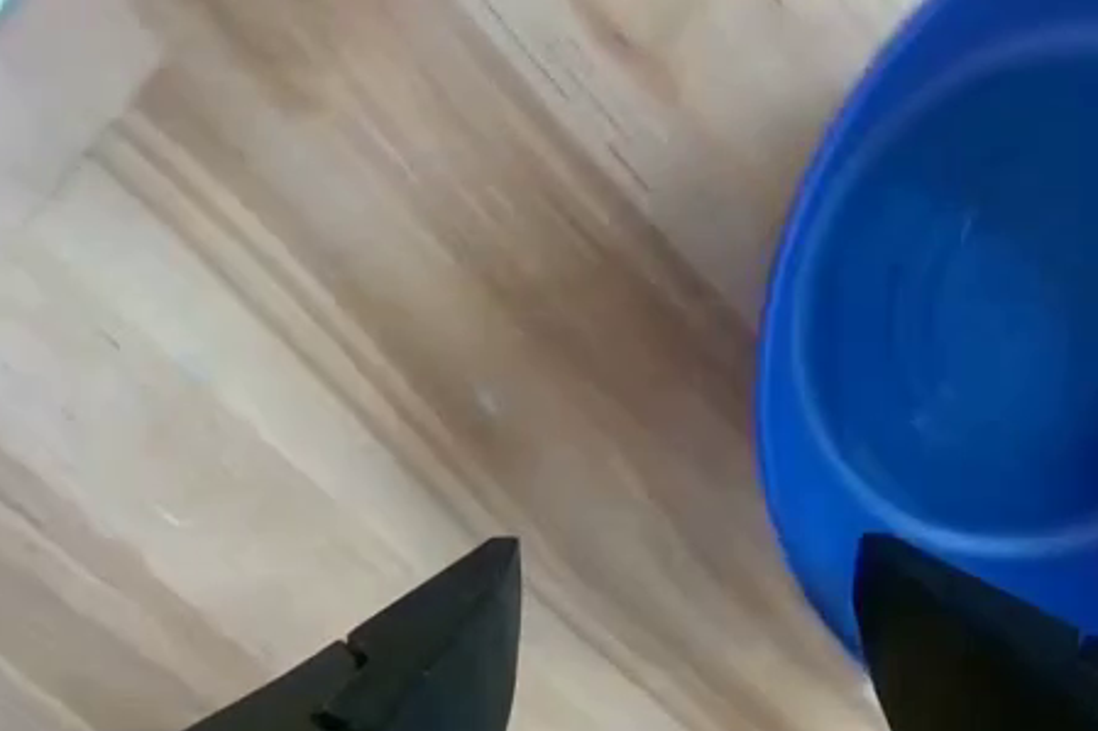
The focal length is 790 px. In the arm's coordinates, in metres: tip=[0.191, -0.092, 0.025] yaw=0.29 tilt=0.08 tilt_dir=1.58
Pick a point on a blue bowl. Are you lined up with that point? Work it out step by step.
Blue bowl: at (1074, 358)
Going straight down, the gripper lands at: (677, 471)
Offset right in the picture ≈ 0.073 m
Offset up in the picture ≈ 0.021 m
Picture right, in the arm's axes = (cos(yaw), sin(yaw)) = (cos(0.29), sin(0.29)) = (0.958, 0.286)
Picture up, in the arm's axes = (-sin(yaw), cos(yaw)) = (-0.286, 0.958)
Move = offset right × picture right + offset up × picture up = 0.073 × (0.958, 0.286) + 0.021 × (-0.286, 0.958) = (0.064, 0.041) m
Goal = tip + move = (0.191, -0.092) + (0.064, 0.041) = (0.255, -0.051) m
Length of the move = √(0.064² + 0.041²) = 0.076 m
Lined up (within 0.02 m)? 0.076 ≥ 0.02, so no
